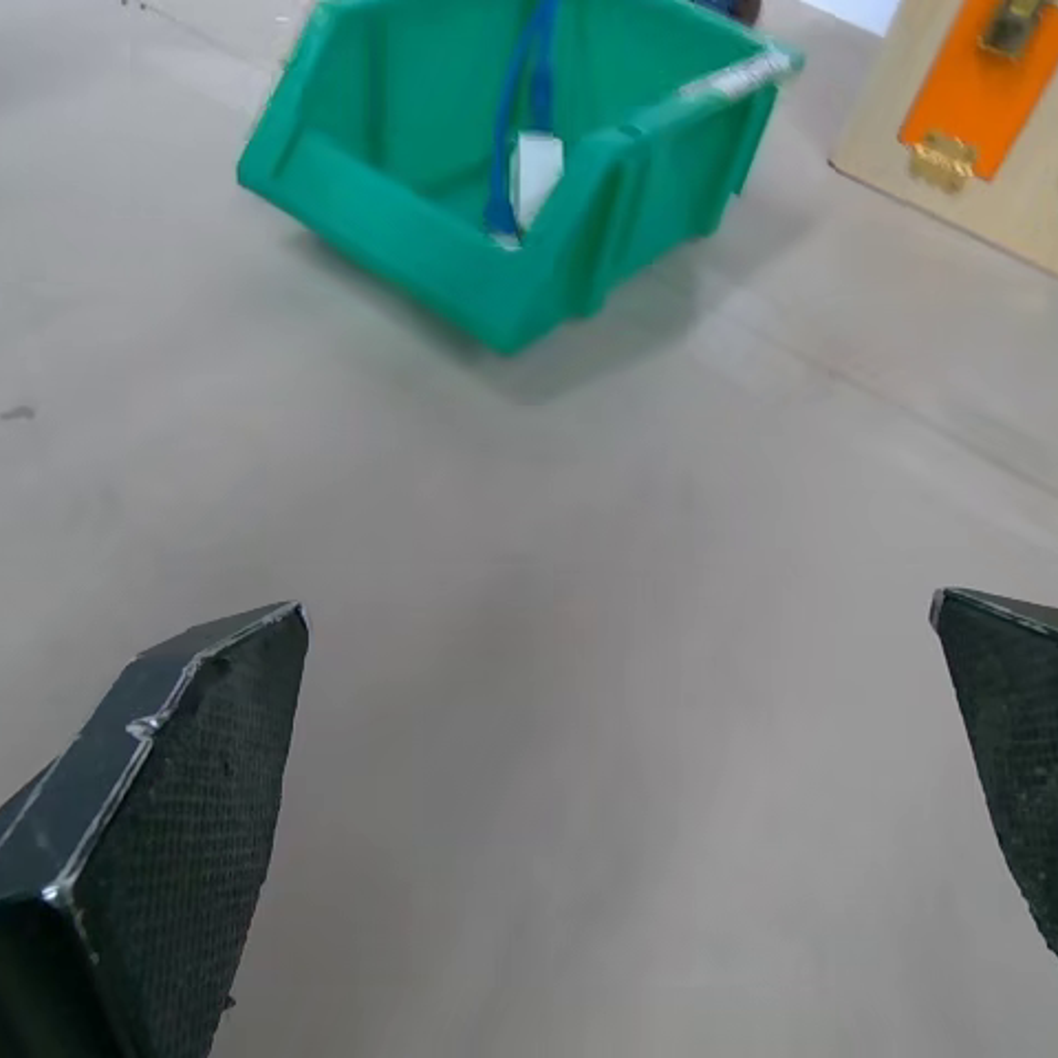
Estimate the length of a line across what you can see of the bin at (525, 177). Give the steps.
Real size: about 18.8 cm
Opposite edges: (239, 177), (746, 177)
Apparent size = 746 - 239 = 507 px
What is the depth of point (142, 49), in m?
0.40
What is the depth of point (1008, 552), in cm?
28.0
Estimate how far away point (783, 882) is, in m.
0.18
